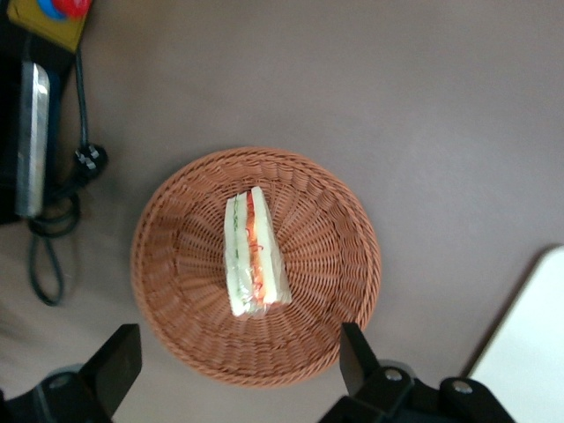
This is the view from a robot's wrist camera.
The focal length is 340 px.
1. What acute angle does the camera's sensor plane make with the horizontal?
Approximately 8°.
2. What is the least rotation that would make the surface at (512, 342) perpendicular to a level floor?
Approximately 89°.
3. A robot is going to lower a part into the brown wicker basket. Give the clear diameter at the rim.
Approximately 0.274 meters.
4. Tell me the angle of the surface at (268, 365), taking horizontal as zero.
Approximately 56°.
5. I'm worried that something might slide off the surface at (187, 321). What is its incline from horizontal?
Approximately 54°.
